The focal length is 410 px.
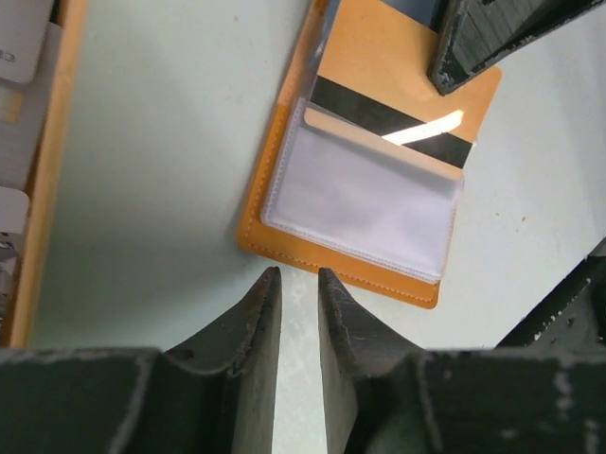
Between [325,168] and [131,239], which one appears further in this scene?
[325,168]

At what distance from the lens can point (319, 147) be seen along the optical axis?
0.16m

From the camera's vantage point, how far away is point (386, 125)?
0.17 m

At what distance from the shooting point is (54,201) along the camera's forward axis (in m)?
0.12

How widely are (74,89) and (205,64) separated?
44 millimetres

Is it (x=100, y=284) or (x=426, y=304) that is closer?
(x=100, y=284)

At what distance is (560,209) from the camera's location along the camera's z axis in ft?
0.86

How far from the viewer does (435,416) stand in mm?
31

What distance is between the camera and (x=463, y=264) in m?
0.22

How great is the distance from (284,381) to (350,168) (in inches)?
3.57

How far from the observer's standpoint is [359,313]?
9.9cm

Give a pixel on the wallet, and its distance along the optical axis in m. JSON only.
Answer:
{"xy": [364, 202], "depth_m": 0.169}

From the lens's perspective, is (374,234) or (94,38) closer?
(94,38)

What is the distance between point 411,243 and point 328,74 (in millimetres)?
81

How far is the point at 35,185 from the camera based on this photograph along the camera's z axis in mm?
113

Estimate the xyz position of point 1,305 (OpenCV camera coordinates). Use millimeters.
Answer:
(-80, 21, 107)

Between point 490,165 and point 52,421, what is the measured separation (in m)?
0.24

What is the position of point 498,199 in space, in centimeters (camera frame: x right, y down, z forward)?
(11.1, -1.6, 23.0)
